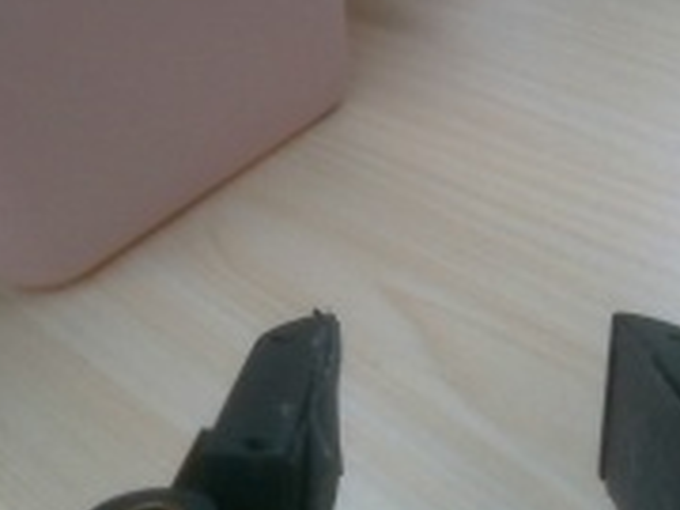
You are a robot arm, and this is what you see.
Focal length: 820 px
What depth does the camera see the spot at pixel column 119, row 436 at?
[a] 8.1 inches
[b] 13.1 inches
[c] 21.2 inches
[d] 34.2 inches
a
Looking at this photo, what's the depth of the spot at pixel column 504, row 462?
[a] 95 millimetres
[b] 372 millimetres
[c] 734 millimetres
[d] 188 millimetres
d
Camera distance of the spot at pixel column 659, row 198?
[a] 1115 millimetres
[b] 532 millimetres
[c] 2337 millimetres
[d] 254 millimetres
d
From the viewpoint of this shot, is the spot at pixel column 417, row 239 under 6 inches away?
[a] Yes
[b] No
b
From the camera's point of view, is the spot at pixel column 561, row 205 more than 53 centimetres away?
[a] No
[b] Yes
a
